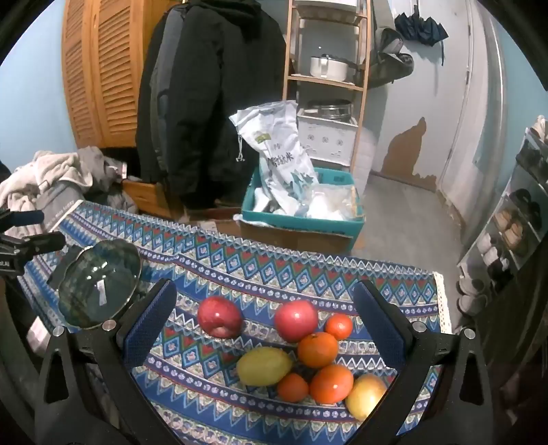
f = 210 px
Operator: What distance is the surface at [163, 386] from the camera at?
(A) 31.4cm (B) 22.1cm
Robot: B
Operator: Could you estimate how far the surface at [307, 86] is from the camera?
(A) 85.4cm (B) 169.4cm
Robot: A
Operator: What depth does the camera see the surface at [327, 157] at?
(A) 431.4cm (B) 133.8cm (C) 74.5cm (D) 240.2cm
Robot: C
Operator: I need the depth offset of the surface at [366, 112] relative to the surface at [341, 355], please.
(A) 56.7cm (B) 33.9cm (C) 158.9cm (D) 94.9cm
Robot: A
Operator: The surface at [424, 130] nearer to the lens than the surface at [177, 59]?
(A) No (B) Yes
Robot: A
